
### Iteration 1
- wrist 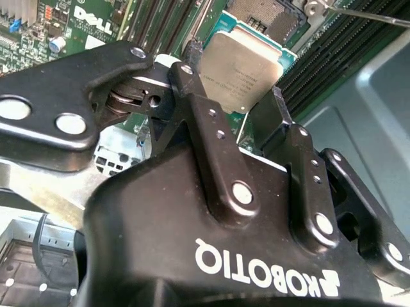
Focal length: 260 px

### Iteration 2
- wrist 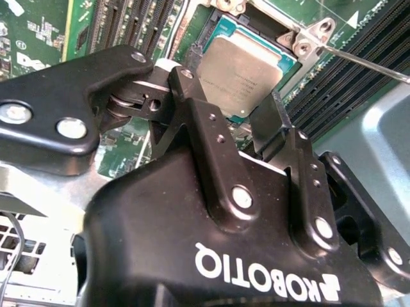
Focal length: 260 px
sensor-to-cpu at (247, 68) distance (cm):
13
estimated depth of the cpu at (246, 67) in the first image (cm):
13

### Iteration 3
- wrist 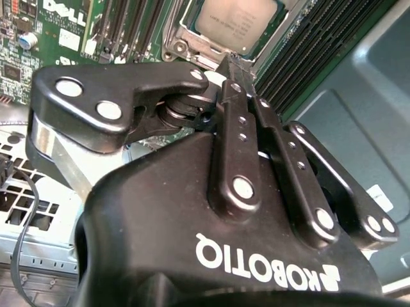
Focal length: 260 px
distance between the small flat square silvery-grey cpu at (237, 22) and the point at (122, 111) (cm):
13

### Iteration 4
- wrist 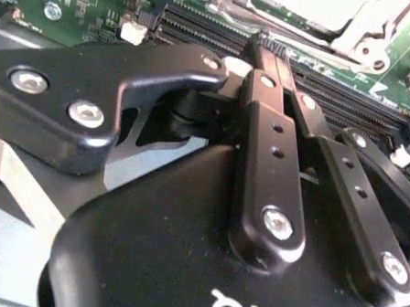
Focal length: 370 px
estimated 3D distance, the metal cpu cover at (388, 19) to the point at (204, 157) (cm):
12
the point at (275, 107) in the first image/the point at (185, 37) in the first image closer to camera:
point at (275, 107) in the first image
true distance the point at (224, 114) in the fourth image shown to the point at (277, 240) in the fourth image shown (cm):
5
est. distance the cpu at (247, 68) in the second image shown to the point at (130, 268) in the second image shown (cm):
11
